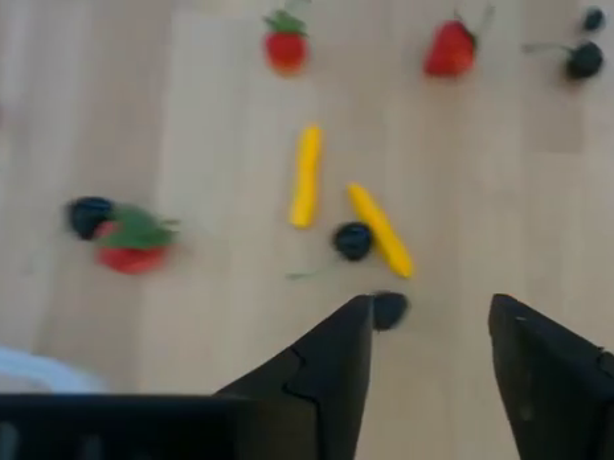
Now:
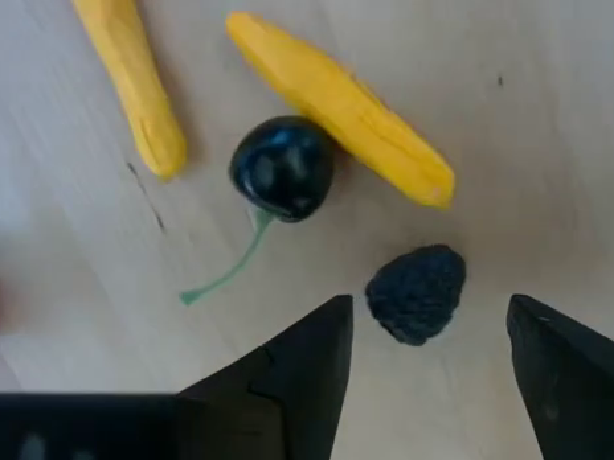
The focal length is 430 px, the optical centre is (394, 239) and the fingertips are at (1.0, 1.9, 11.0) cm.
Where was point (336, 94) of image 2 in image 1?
[379, 222]
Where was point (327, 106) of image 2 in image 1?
[374, 225]
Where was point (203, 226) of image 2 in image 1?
[299, 255]
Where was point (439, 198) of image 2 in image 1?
[406, 273]
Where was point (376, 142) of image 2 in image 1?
[390, 243]
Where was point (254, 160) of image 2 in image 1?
[343, 233]
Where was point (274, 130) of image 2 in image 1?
[355, 225]
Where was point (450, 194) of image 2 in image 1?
[411, 274]
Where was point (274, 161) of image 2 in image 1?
[352, 236]
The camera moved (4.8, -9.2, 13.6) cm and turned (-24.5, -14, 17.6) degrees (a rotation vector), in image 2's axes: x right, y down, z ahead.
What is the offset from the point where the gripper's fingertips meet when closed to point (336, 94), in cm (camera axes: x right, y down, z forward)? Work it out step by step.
In image 1: (379, 222)
Lens distortion: small
Without the rotation = (379, 222) rotated by (24.5, 14, -17.6) degrees = (453, 11)
Parallax in x = 453 - 336 = 117 px
Pixels from centre = 453 - 394 = 59 px
Depth = (focal length * move right - pixels from centre * move ahead) / parallax = (430 * 4.8 - 59 * 13.6) / 117 = (2064 - 802.4) / 117 = 1261.6 / 117 = 10.8 cm
Right of the camera = (x - centre x) * depth / focal length = (336 - 394) * 10.8 / 430 = -1.5 cm
Down from the camera = (y - centre y) * depth / focal length = (94 - 239) * 10.8 / 430 = -3.6 cm
From the fingertips = (right, down, depth) - fingertips = (-1.5, -3.6, 10.8) - (1.0, 1.9, 11.0) = (-2.5, -5.5, -0.2) cm
Would the fingertips close on that exact spot? no
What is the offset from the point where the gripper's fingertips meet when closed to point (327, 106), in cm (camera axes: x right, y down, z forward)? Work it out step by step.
In image 1: (374, 225)
Lens distortion: small
Without the rotation = (374, 225) rotated by (24.5, 14, -17.6) degrees = (449, 16)
Parallax in x = 449 - 327 = 122 px
Pixels from centre = 449 - 394 = 55 px
Depth = (focal length * move right - pixels from centre * move ahead) / parallax = (430 * 4.8 - 55 * 13.6) / 122 = (2064 - 748) / 122 = 1316 / 122 = 10.8 cm
Right of the camera = (x - centre x) * depth / focal length = (327 - 394) * 10.8 / 430 = -1.7 cm
Down from the camera = (y - centre y) * depth / focal length = (106 - 239) * 10.8 / 430 = -3.3 cm
From the fingertips = (right, down, depth) - fingertips = (-1.7, -3.3, 10.8) - (1.0, 1.9, 11.0) = (-2.7, -5.2, -0.2) cm
Would the fingertips close on that exact spot? no
